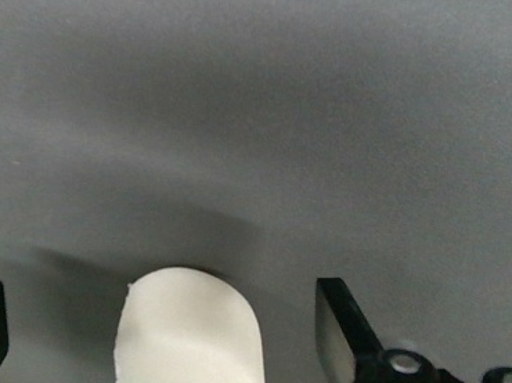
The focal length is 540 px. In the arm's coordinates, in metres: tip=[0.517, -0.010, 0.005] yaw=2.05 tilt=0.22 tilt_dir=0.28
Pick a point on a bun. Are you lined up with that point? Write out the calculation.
Bun: pixel (191, 354)
Where the gripper would land: (162, 315)
Error right in the image ≈ 0.011 m
Error up in the image ≈ 0.003 m
Image right, in the arm's axes = (cos(yaw), sin(yaw)) = (cos(2.05), sin(2.05)) = (-0.461, 0.887)
Image up, in the arm's axes = (-sin(yaw), cos(yaw)) = (-0.887, -0.461)
Move = error right · image right + error up · image up = 0.011 · (-0.461, 0.887) + 0.003 · (-0.887, -0.461) = (-0.008, 0.008) m
Target = tip + move = (0.517, -0.010) + (-0.008, 0.008) = (0.509, -0.002) m
Length of the move = √((-0.008)² + 0.008²) = 0.011 m
Lined up (within 0.02 m)? 0.011 < 0.02, so yes
